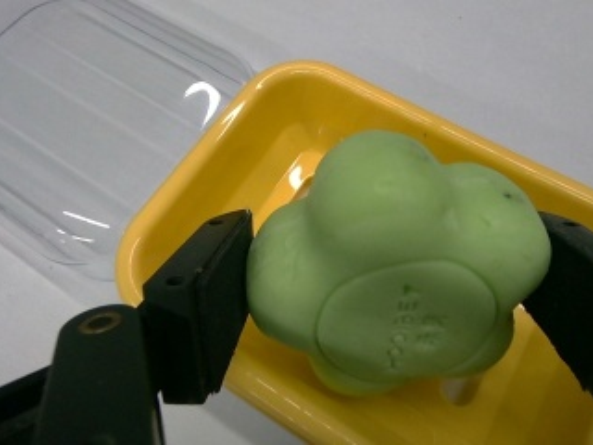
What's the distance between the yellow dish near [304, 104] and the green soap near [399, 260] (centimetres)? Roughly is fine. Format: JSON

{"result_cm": 8}

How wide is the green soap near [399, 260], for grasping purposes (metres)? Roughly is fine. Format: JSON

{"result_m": 0.05}

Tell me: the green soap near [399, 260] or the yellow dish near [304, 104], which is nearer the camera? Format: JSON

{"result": "green soap"}

